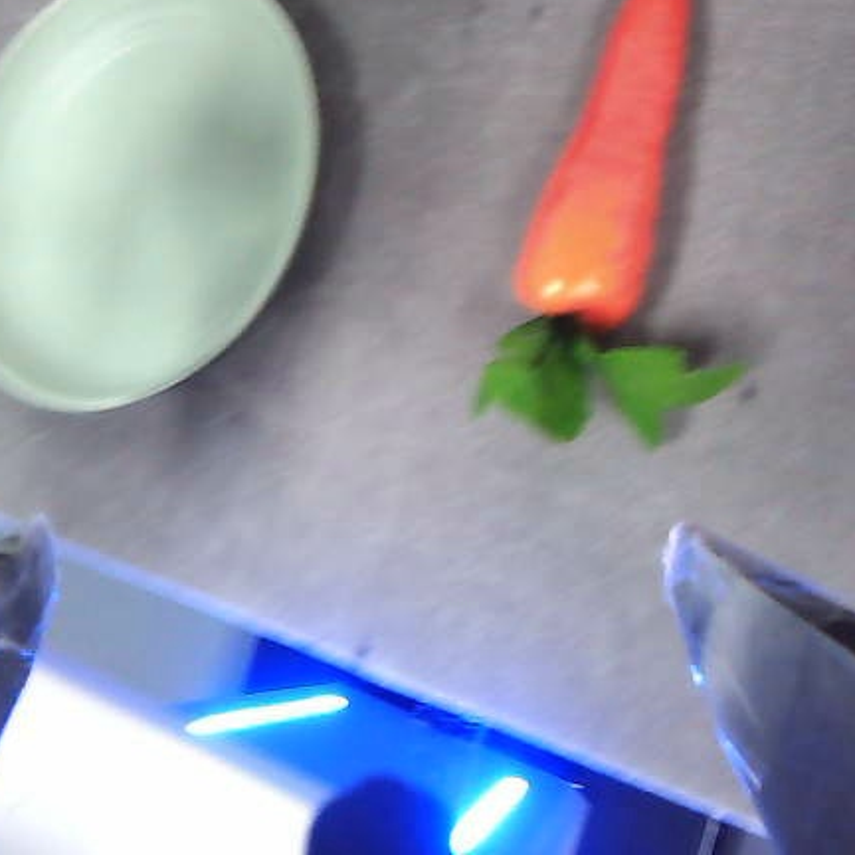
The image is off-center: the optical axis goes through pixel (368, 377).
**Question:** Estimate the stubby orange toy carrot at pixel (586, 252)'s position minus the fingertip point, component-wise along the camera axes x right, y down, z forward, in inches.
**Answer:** 2.8, -2.6, 6.0

